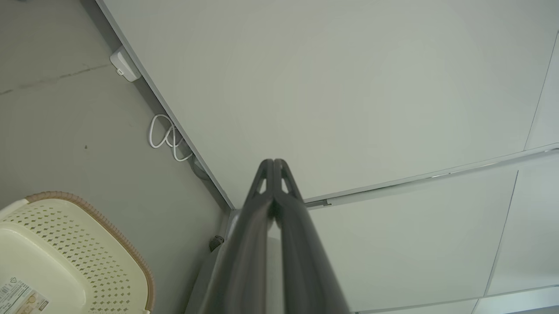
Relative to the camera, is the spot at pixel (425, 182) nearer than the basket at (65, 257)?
No
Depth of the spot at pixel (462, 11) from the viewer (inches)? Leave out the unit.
20.6
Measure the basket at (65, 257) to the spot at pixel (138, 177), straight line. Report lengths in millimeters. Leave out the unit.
280
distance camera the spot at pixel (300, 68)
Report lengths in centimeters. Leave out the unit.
63.6
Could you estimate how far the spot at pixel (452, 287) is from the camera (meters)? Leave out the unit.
1.194
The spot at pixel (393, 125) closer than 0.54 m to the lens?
No
